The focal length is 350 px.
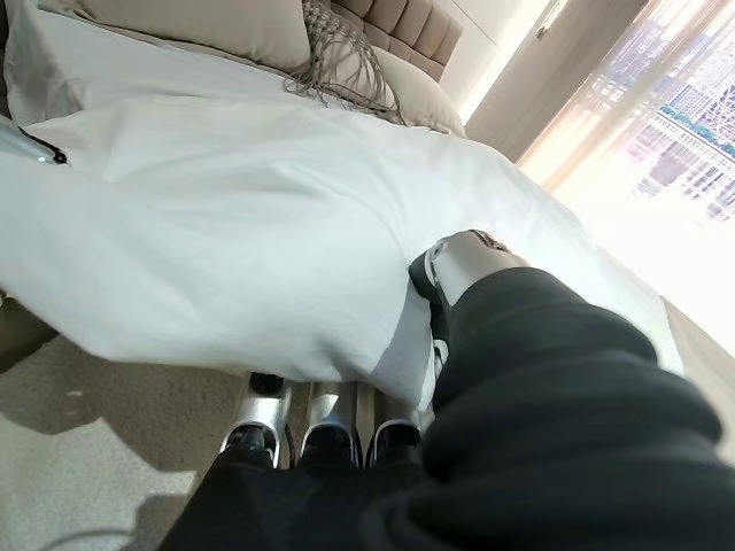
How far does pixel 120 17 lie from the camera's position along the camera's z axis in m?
0.697

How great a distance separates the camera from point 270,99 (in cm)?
81.8

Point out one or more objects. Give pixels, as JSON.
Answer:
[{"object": "padded headboard", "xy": [408, 17]}, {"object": "bright curtained window", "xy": [643, 126]}]

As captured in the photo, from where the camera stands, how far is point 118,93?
53.5 centimetres

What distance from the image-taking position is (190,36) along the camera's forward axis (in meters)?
0.802

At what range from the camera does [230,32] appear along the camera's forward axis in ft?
2.827
